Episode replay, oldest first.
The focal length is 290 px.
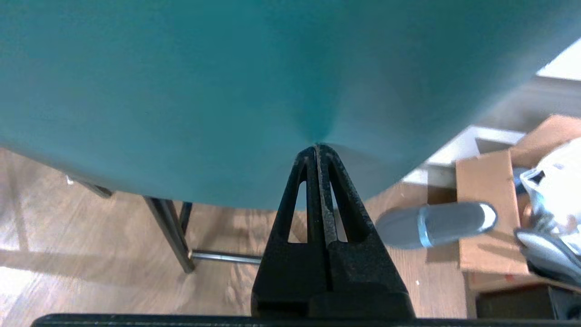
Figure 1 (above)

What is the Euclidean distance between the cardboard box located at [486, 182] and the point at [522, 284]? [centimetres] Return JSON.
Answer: {"result_cm": 23.4}
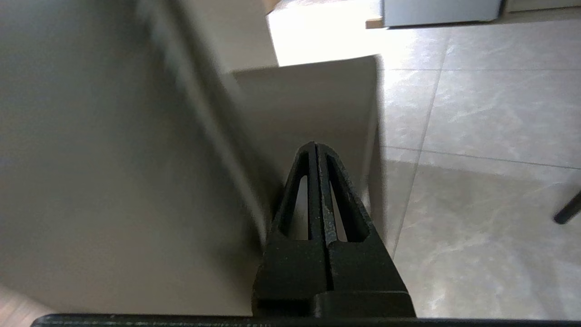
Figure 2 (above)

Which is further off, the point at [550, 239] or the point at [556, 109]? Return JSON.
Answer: {"result": "point at [556, 109]"}
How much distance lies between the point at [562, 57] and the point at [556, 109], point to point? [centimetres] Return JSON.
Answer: {"result_cm": 40.3}
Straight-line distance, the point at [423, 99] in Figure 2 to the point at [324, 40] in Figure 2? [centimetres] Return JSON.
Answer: {"result_cm": 97.9}
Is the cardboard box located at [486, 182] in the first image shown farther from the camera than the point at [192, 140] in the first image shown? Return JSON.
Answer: {"result": true}
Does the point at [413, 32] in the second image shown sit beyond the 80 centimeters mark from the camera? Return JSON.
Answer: {"result": true}
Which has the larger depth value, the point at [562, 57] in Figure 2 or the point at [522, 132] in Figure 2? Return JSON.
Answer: {"result": "point at [562, 57] in Figure 2"}
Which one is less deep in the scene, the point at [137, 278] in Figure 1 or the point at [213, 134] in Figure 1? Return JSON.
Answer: {"result": "point at [213, 134] in Figure 1"}
